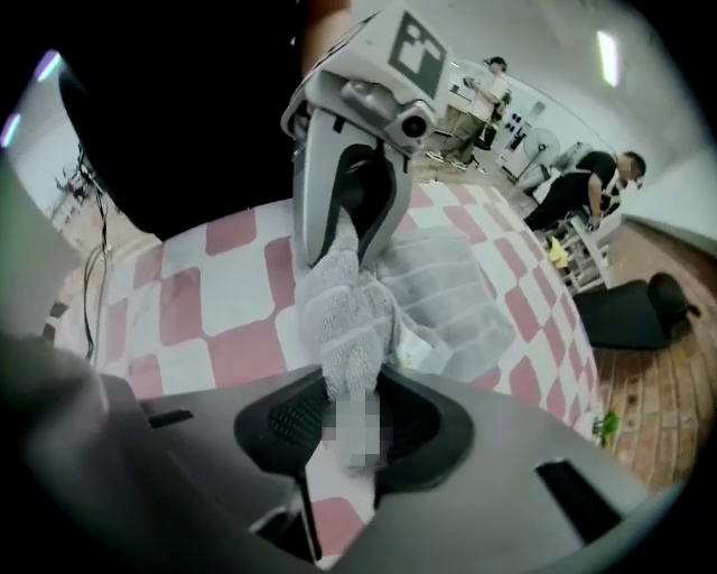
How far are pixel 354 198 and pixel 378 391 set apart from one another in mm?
141

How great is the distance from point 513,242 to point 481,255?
0.133 m

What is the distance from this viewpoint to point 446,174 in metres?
1.854

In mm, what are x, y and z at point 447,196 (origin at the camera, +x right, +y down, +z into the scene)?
(165, -160, 277)

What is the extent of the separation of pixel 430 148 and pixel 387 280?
10.276 ft

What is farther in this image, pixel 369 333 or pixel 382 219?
pixel 382 219

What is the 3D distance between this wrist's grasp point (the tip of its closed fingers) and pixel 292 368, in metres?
0.055

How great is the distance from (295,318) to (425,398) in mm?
120

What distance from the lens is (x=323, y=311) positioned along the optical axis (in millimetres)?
100

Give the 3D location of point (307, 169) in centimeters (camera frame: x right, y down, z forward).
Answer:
(-2.9, -6.2, 8.1)

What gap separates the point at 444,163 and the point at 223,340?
2932mm

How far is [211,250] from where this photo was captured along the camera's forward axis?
15.5 cm

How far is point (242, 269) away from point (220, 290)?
31 millimetres

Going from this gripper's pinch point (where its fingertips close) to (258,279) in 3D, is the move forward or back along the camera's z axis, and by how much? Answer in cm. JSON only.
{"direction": "forward", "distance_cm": 4.6}

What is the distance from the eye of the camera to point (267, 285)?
5.97 inches

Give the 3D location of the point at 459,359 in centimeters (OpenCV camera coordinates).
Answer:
(9.8, 7.5, 14.3)

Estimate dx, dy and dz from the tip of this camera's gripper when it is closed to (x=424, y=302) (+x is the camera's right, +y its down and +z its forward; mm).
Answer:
(67, -34, 45)

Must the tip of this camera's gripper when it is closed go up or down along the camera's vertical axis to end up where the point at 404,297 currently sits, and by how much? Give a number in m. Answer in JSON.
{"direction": "up", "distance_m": 0.039}

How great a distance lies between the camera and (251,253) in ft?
0.531

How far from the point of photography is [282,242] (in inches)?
6.82

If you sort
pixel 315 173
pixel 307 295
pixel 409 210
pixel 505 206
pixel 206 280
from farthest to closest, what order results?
pixel 505 206, pixel 409 210, pixel 206 280, pixel 307 295, pixel 315 173

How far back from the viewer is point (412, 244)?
167 mm

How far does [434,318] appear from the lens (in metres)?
0.147

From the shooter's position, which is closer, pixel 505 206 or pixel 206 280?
pixel 206 280

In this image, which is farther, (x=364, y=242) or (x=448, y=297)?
(x=448, y=297)

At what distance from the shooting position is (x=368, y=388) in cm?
8.7

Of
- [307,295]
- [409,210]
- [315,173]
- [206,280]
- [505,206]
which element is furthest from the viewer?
[505,206]
